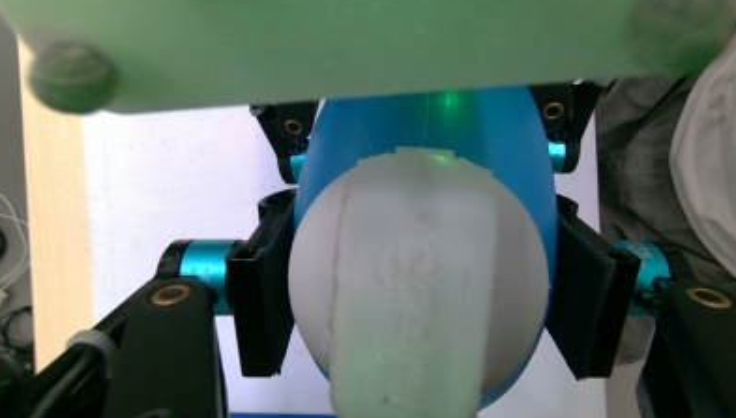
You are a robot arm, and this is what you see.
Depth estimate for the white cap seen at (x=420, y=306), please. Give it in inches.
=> about 2.2 inches
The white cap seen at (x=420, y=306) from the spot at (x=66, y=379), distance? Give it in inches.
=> about 2.2 inches
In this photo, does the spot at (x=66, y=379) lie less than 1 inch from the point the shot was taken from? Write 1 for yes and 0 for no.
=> 0
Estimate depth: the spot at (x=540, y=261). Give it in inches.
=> about 2.8 inches
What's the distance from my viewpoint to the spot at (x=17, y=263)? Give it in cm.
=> about 121.7 centimetres
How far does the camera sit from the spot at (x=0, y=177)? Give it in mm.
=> about 1222 millimetres
